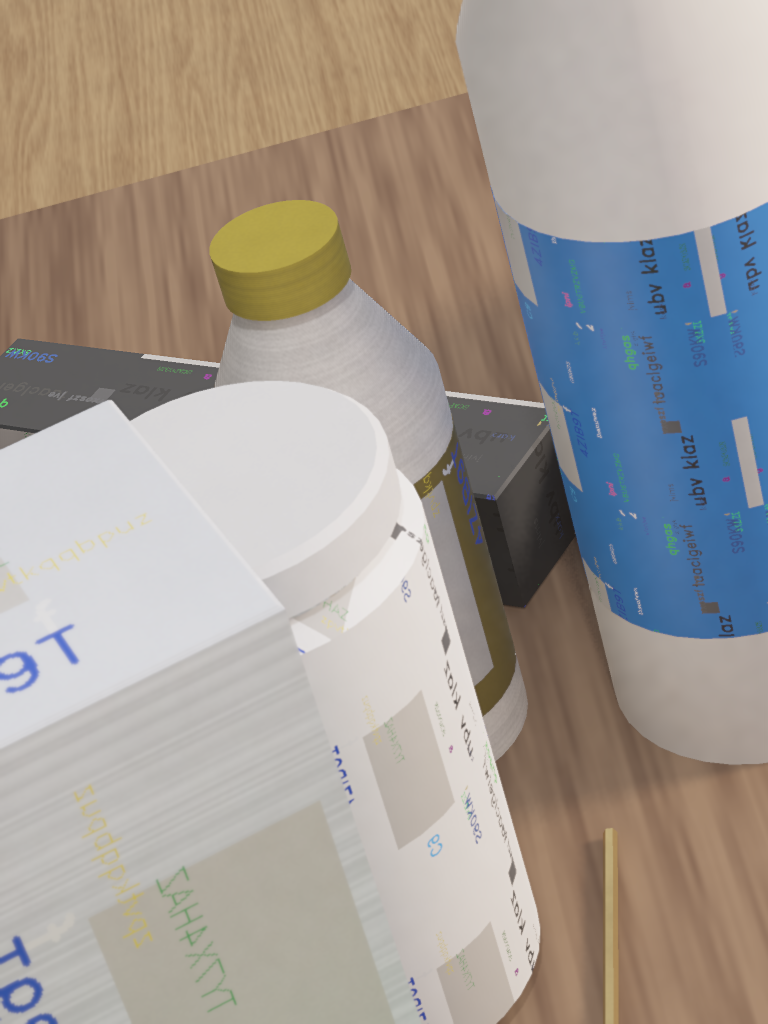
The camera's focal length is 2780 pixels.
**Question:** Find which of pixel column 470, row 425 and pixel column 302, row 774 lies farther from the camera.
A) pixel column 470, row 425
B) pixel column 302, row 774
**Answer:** A)

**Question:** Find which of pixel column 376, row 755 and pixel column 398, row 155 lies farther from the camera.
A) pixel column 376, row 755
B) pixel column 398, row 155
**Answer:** B)

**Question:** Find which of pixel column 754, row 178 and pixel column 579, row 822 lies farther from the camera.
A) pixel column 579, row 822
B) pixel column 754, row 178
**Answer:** A)

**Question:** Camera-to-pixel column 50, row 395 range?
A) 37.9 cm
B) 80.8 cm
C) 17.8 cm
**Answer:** B)

